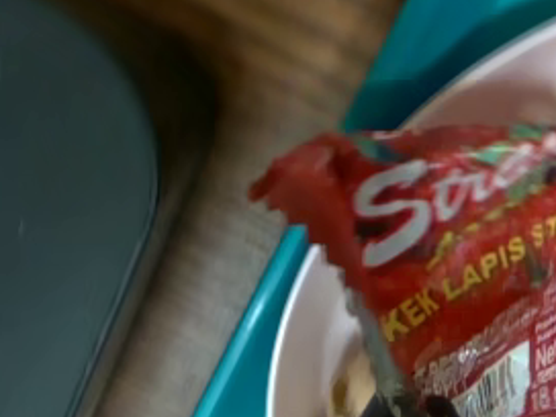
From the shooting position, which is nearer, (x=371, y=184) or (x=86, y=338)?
(x=371, y=184)

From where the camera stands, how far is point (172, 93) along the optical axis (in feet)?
0.463

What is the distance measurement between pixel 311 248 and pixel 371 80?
3.3 centimetres

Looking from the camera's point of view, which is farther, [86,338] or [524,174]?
[86,338]

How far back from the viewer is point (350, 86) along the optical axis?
134mm

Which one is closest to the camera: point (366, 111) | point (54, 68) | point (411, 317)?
point (411, 317)

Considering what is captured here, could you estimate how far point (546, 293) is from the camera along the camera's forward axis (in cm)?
9.2

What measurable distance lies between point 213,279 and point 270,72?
0.049 metres

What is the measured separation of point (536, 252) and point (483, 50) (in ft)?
0.146

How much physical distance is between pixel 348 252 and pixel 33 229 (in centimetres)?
9.2

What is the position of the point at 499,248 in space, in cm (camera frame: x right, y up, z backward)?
(3.2, -0.6, -9.3)

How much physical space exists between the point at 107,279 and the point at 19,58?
1.99 inches

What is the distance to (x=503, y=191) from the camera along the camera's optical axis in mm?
95

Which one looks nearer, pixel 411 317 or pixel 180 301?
pixel 411 317

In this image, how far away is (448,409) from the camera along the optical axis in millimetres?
84

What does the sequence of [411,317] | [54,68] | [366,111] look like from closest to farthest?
[411,317]
[366,111]
[54,68]

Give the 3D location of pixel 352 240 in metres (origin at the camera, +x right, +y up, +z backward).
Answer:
(0.011, -0.004, -0.094)

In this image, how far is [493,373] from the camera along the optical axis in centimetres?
9.2

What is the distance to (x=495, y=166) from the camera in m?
0.097

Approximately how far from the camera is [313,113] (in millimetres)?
137

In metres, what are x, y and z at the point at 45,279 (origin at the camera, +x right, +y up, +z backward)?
(-0.051, -0.016, -0.165)

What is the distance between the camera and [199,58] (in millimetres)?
141
